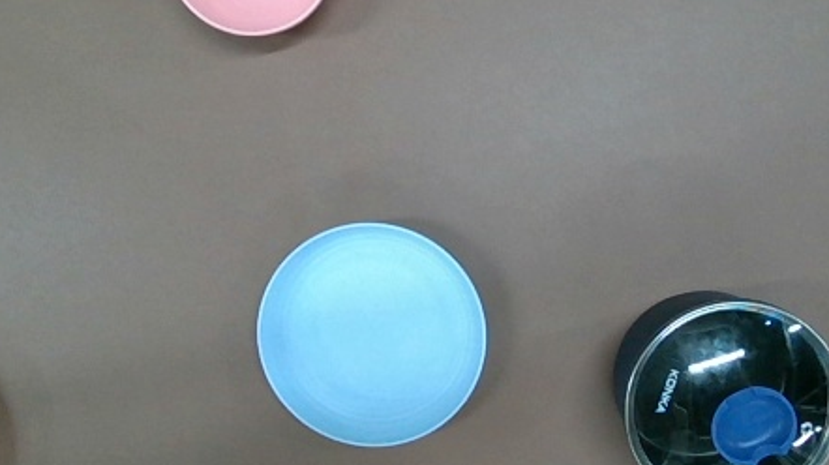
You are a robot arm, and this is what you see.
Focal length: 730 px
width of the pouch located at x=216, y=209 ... Not visible.
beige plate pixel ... Not in view.
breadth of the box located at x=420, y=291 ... Can't see any box.
